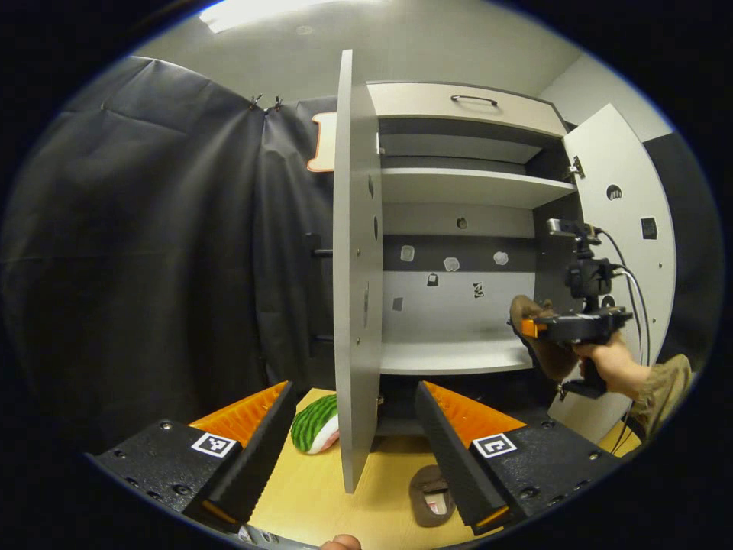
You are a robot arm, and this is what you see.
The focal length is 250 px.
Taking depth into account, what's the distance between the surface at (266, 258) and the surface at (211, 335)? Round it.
34 centimeters
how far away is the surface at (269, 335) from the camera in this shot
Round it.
77 centimeters
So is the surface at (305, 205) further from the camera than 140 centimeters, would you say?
no
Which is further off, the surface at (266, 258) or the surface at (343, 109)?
the surface at (266, 258)
